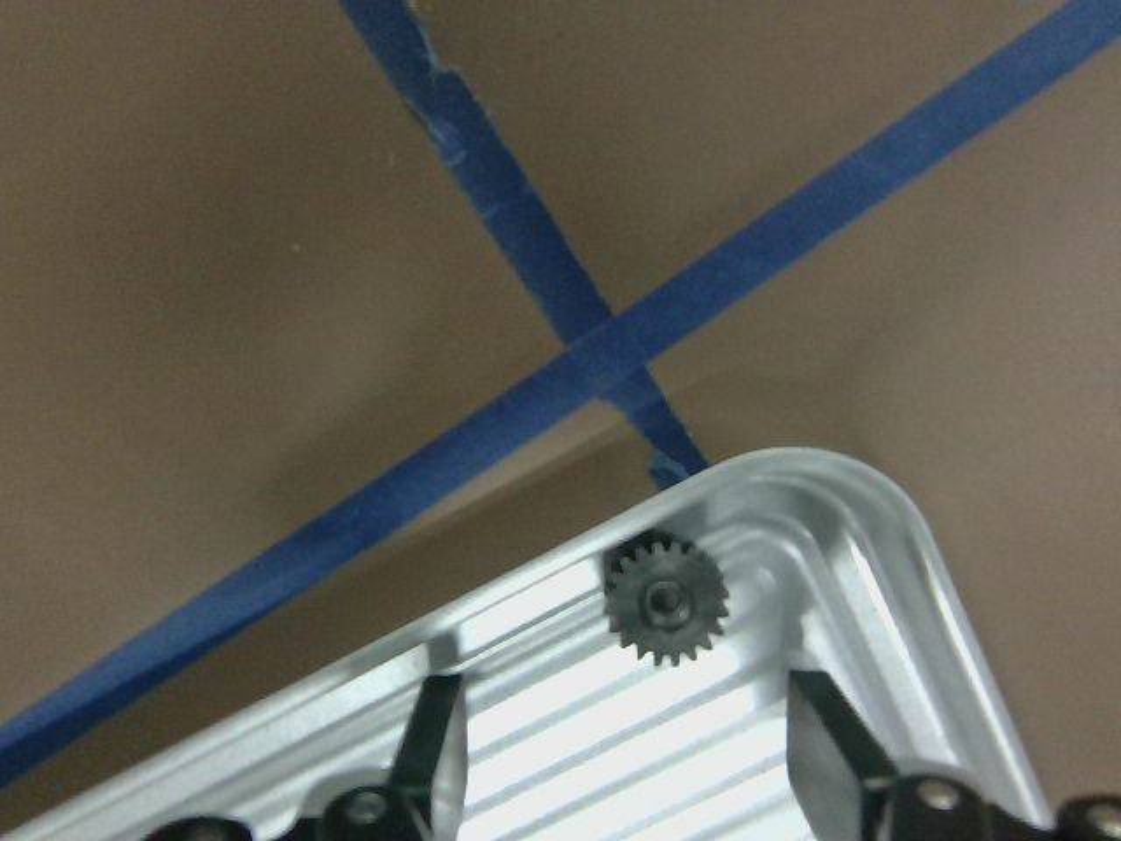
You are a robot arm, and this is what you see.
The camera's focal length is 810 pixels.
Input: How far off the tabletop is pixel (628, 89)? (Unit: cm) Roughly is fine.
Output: ~0 cm.
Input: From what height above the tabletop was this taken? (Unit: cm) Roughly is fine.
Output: ~14 cm.
